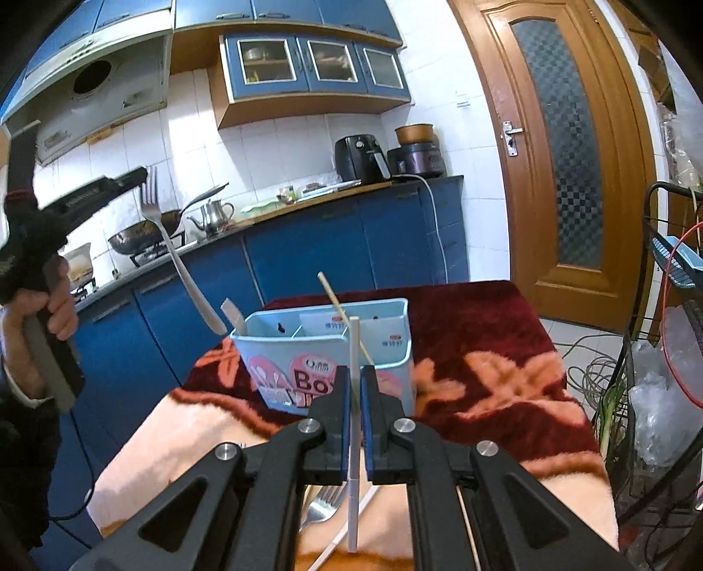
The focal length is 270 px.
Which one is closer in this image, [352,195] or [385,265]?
[352,195]

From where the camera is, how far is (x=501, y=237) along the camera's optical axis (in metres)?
1.33

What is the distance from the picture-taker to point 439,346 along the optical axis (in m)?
0.35

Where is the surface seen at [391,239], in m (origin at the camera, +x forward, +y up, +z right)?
(1.147, 0.286, 0.171)

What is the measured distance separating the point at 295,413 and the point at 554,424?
0.28 meters

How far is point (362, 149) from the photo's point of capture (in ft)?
3.79

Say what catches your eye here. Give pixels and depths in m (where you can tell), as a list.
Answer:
- metal fork [175,259]
- light-blue utensil holder [382,351]: 0.296 m
- dark red floral blanket [483,351]: 0.314 m
- white chopstick [353,395]
- thin wooden chopstick [338,307]: 0.287 m

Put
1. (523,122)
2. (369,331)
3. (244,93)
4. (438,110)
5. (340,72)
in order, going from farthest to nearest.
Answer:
(438,110)
(340,72)
(523,122)
(244,93)
(369,331)

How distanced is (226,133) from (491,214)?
1478 mm

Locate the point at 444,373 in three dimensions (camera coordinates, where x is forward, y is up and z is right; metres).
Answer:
(0.305, -0.082, 0.111)

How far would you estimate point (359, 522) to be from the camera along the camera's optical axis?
16.2cm

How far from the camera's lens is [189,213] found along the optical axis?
102.7 centimetres

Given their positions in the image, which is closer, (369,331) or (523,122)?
(369,331)

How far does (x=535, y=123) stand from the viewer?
2.637 ft

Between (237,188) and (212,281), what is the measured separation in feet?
2.19

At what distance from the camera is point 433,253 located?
1343 mm

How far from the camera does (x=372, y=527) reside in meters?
0.16

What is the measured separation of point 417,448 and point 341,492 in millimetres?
183
